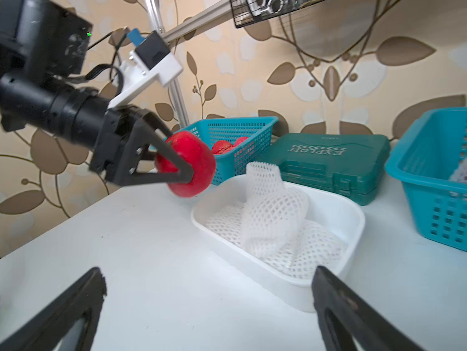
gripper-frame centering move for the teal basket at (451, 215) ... Right by 289 mm and down by 76 mm.
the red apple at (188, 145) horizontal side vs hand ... Left.
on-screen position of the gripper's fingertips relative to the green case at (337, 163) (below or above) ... Below.
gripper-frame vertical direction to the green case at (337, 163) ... Down.
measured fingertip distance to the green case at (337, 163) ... 398 mm.
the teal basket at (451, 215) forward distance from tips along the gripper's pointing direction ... 132 mm.
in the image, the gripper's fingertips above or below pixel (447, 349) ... Above.
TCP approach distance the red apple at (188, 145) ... 172 mm.
